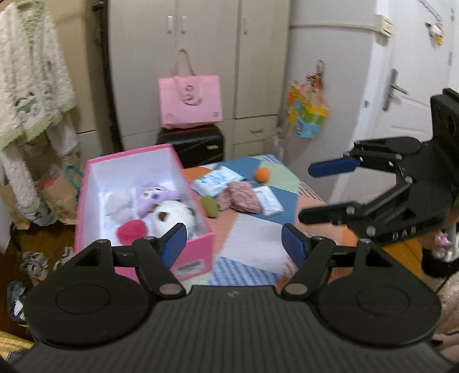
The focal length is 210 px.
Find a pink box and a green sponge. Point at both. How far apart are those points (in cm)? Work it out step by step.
Pink box: pixel (107, 174), depth ≈ 44.5 cm
Green sponge: pixel (209, 205), depth ≈ 44.3 cm
Difference in the image plane ≈ 25.5 cm
Depth difference = 44.5 - 44.3 = 0.2 cm
Total distance = √(difference in the image plane² + depth difference²) = √(25.5² + 0.2²) = 25.5 cm
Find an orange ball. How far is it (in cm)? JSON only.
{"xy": [262, 174], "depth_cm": 54.4}
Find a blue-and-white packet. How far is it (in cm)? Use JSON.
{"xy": [212, 183], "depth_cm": 52.2}
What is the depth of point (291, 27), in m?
1.102
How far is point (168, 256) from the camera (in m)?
0.104
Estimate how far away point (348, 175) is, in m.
1.013
